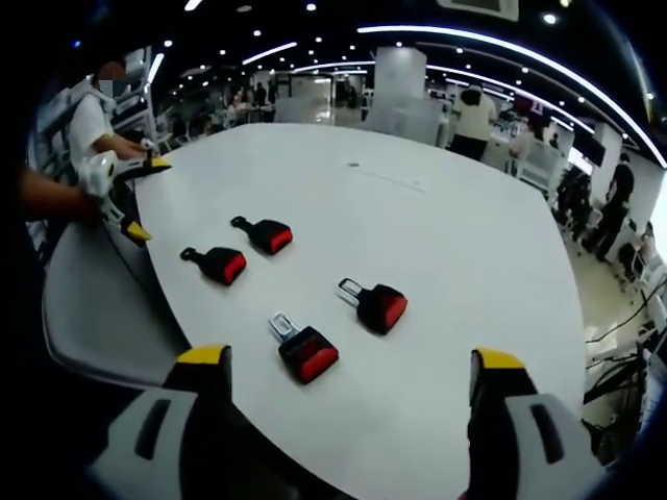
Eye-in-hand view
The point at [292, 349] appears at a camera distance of 8 in.
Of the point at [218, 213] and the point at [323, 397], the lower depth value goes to the point at [323, 397].
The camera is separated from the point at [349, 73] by 156 in.
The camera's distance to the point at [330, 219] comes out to 17 in.
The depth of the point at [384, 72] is 123 in.
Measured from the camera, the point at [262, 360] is 8 in away.
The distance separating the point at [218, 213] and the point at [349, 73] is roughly 218 in.
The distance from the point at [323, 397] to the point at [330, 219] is 12 in.
